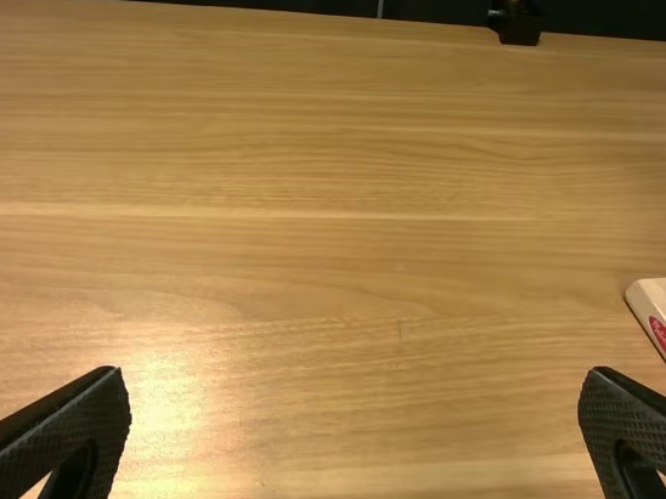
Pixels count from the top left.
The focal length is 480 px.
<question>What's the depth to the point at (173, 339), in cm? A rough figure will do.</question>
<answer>24</answer>
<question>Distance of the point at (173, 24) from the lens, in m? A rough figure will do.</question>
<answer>0.49</answer>
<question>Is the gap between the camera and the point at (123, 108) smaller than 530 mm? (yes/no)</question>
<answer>yes</answer>
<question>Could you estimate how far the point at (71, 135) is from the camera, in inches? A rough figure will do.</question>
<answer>14</answer>
